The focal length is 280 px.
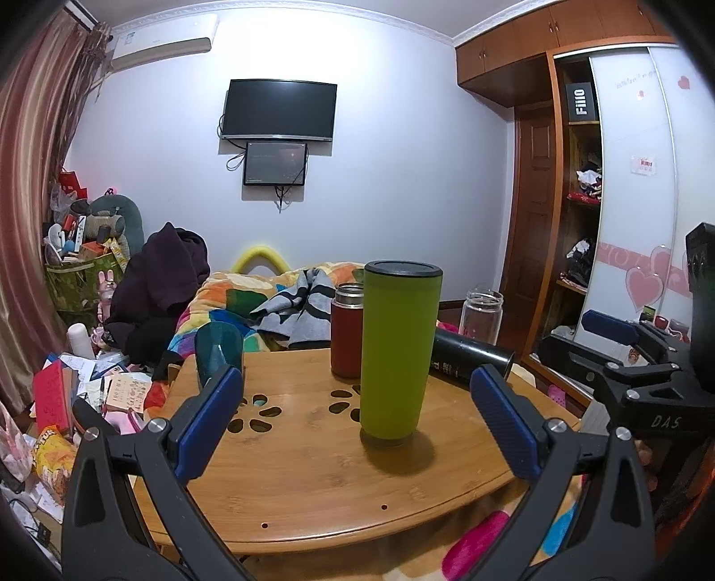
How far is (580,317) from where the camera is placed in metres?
1.16

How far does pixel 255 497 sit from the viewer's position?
6.87 inches

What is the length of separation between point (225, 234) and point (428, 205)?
1.57 m

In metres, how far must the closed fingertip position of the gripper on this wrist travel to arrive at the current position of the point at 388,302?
0.08

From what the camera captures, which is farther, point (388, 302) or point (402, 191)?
point (402, 191)

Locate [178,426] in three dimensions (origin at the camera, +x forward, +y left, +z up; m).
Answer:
(0.065, 0.057, -0.043)

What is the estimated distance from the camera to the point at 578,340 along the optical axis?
115.6cm

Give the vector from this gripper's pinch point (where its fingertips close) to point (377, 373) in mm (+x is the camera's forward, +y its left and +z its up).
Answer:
(97, -17, -37)

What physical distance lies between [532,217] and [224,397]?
8.711ft

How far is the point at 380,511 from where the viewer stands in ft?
0.56

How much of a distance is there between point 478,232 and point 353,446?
8.145 ft

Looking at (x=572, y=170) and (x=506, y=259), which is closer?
(x=572, y=170)

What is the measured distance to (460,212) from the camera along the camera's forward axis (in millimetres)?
2226

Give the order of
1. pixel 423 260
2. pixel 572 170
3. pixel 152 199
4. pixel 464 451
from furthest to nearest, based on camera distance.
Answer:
pixel 423 260 > pixel 152 199 > pixel 572 170 > pixel 464 451

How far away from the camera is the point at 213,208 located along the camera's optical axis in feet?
5.31

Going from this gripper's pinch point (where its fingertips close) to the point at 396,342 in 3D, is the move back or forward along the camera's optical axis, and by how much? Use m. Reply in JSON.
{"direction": "forward", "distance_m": 0.084}

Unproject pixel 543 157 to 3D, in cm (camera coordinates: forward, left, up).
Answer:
(183.5, -165.5, 117.4)

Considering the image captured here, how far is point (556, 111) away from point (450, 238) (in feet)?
4.66

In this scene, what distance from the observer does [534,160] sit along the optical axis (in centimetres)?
192.8

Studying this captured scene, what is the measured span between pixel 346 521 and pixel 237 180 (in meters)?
1.89

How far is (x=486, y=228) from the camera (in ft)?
7.78

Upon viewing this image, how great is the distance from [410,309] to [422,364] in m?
0.06

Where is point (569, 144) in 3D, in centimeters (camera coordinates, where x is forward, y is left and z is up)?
(110.7, -127.4, 87.5)

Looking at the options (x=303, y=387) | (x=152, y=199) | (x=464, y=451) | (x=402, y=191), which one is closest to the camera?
(x=464, y=451)

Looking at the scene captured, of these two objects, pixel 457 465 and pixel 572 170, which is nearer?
pixel 457 465

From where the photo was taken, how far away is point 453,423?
11.17 inches

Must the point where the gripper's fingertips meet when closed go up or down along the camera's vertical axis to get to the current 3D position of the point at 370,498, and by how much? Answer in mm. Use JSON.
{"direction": "down", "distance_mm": 146}
